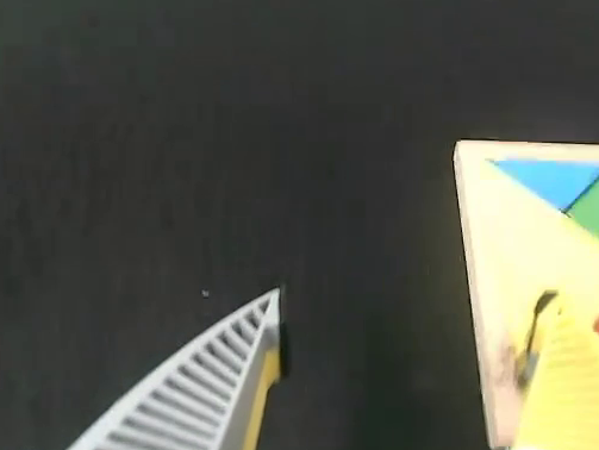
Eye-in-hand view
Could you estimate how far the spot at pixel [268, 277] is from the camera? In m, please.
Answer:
Somewhere near 0.197 m.
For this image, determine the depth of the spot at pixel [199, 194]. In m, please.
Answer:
Roughly 0.218 m.
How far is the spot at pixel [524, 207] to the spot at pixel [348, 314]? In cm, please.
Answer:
Roughly 8.0 cm in a straight line.
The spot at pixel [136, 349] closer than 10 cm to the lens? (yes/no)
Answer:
No
